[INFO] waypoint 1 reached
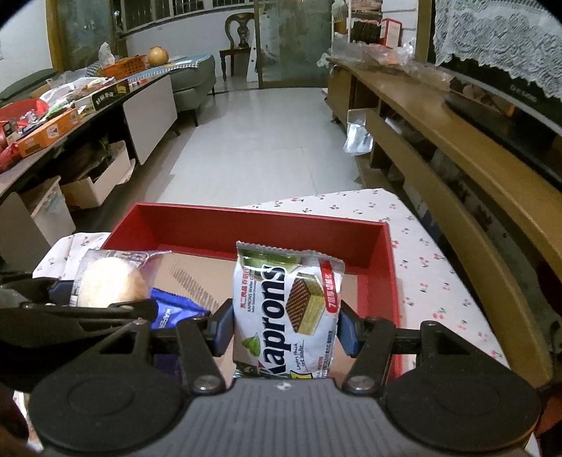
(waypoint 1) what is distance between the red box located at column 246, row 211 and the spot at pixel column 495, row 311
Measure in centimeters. 31.4
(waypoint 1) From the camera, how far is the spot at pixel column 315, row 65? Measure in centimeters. 206.9
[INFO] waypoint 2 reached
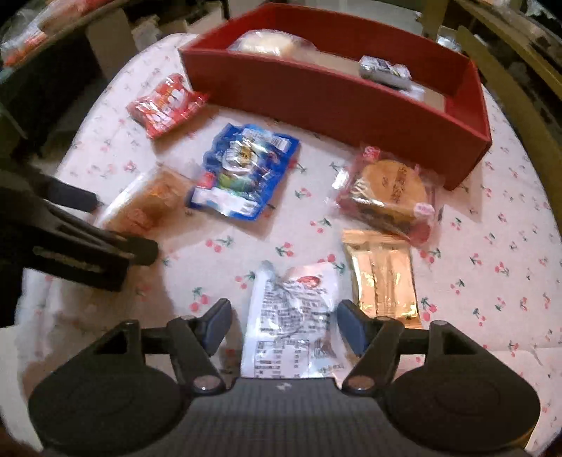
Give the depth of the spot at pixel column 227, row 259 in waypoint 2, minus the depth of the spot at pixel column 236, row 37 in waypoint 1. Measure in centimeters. -240.0
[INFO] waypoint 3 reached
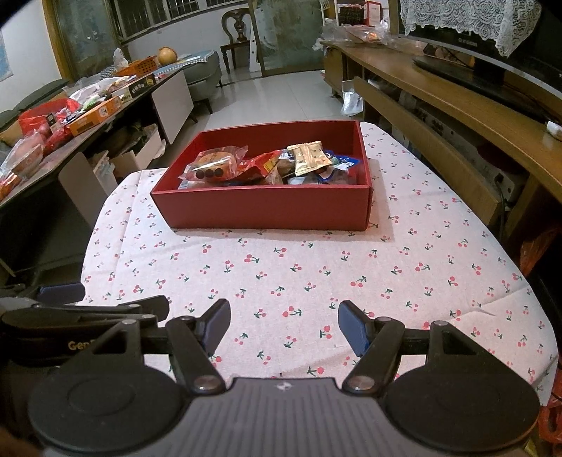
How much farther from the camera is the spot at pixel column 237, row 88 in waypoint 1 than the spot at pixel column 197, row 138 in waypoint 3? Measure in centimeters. 175.1
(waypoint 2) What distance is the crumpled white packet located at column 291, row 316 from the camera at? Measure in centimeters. 13.9
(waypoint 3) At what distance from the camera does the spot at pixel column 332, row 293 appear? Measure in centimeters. 27.0
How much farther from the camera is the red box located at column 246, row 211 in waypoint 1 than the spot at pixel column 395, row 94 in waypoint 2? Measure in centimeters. 11.1
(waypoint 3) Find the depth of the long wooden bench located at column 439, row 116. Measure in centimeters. 42.2
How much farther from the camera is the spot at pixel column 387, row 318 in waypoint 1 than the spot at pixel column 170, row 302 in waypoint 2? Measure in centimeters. 2.5
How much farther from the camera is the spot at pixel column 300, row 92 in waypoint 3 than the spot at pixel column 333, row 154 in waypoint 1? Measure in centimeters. 54.4
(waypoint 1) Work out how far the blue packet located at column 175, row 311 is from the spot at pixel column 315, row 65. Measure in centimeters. 259.3
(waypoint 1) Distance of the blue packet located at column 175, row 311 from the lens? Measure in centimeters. 23.9
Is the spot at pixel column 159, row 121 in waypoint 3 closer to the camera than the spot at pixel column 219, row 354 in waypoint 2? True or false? false
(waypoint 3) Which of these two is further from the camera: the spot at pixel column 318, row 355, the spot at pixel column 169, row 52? spot at pixel column 169, row 52
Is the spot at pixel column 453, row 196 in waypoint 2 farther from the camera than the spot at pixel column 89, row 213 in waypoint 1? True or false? false
